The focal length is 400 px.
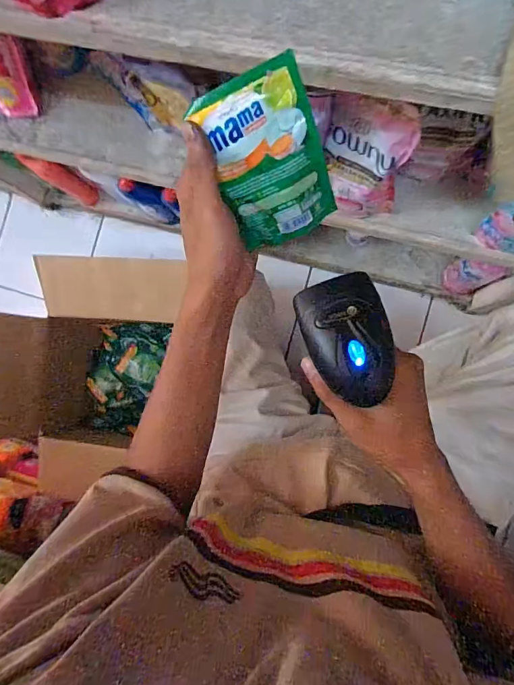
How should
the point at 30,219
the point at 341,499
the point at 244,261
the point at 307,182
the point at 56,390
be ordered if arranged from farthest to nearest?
the point at 30,219 → the point at 56,390 → the point at 341,499 → the point at 244,261 → the point at 307,182

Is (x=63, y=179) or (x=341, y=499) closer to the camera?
(x=341, y=499)

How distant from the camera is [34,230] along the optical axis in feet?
4.02

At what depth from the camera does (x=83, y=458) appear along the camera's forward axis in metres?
0.87

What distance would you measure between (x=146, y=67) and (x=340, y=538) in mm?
570

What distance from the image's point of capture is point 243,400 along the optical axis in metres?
0.54

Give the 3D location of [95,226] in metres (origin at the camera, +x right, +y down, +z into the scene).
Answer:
(-0.466, -0.335, 1.146)

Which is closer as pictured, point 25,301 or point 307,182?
point 307,182

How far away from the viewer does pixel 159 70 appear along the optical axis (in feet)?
1.52

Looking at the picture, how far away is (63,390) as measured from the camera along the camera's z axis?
88.5 cm

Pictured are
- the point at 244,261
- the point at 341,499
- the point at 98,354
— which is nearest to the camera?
the point at 244,261

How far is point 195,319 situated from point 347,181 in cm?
34.5

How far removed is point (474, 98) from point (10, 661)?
460 millimetres

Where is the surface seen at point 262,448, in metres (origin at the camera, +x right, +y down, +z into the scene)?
(0.007, 0.137, 0.514)

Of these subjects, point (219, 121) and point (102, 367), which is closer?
point (219, 121)

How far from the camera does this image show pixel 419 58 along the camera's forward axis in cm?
30.3

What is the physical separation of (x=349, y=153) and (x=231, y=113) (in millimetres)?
288

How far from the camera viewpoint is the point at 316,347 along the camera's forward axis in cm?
28.9

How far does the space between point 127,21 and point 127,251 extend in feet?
2.91

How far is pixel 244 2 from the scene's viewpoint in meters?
0.33

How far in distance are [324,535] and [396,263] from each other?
736 millimetres

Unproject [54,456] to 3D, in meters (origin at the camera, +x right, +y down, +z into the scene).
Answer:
(-0.419, 0.237, 0.824)

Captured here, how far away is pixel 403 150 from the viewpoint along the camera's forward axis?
17.99 inches
